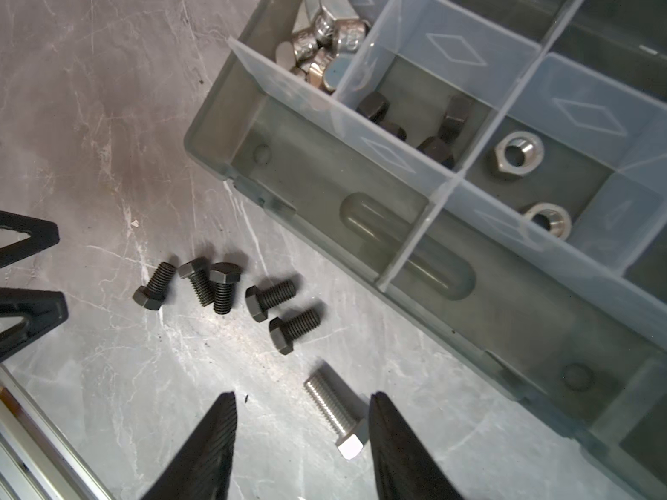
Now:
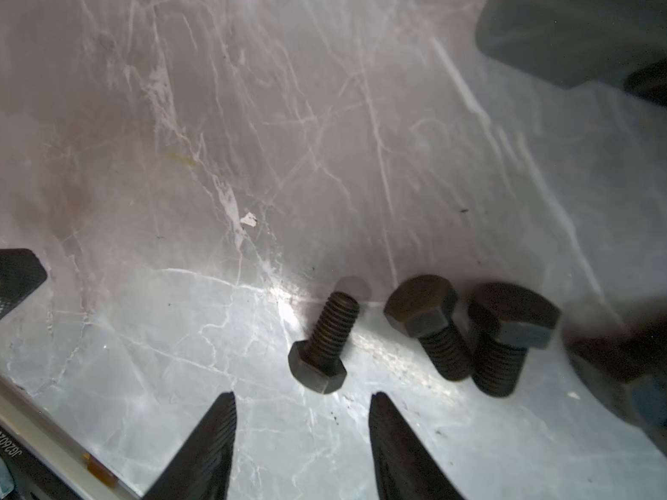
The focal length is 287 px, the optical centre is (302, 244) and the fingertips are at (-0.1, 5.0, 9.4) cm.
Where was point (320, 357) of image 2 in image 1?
[150, 292]
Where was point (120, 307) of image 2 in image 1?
[56, 266]
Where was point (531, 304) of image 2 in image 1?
[228, 267]
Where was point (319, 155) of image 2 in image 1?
[169, 197]
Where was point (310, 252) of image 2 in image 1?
[160, 242]
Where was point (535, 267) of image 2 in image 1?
[245, 258]
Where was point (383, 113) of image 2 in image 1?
[196, 183]
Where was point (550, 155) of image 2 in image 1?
[250, 210]
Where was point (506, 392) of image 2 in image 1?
[224, 311]
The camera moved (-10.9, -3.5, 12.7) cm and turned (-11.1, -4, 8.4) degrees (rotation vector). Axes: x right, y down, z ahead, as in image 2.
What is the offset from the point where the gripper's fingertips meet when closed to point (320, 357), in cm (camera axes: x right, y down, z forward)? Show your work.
Same point in image 1: (150, 292)
Lens distortion: small
Corrected for the turn = (150, 292) rotated by (11.1, 4, -8.4) degrees = (182, 255)
Parallax in x = 182 − 320 = -138 px
Pixels from centre = 182 − 302 = -120 px
Depth = (focal length × move right − pixels from centre × move ahead) / parallax = (287 × (-10.9) − (-120) × 12.7) / (-138) = (-3128.3 − (-1524)) / (-138) = -1604.3 / (-138) = 11.6 cm
Right of the camera ≈ 0.7 cm
Down from the camera ≈ 4.3 cm
Offset = (right, down, depth) − fingertips = (0.7, 4.3, 11.6) − (-0.1, 5.0, 9.4) = (0.8, -0.7, 2.2) cm
Is that point where the fingertips would close? no
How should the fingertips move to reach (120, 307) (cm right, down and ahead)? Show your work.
Same point in image 1: (56, 266)
Lens distortion: small
Corrected for the turn = (56, 266) rotated by (11.1, 4, -8.4) degrees = (92, 243)
Parallax in y = 243 − 307 = -64 px
Pixels from centre = 243 − 244 = -1 px
Depth = (focal length × move down − pixels from centre × move ahead) / parallax = (287 × (-3.5) − (-1) × 12.7) / (-64) = (-1004.5 − (-12.7)) / (-64) = -991.8 / (-64) = 15.5 cm
Right of the camera ≈ -9.9 cm
Down from the camera ≈ 3.2 cm
Offset = (right, down, depth) − fingertips = (-9.9, 3.2, 15.5) − (-0.1, 5.0, 9.4) = (-9.8, -1.8, 6.1) cm
Is that point where the fingertips would close? no
